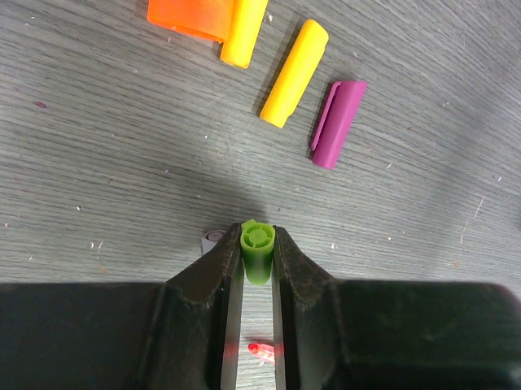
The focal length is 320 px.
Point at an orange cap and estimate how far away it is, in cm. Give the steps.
Position in the image: (198, 18)
Edge pixels: (149, 21), (230, 21)
Span in pixels = 230 - 149 = 81 px
Real span ≈ 2.7 cm
Distance = focal length * real span / span in pixels = 320 * 2.7 / 81 = 10.7 cm
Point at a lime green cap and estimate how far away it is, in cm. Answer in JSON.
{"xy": [257, 237], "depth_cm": 12.0}
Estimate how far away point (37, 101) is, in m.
0.10
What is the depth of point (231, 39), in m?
0.11
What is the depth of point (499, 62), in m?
0.18
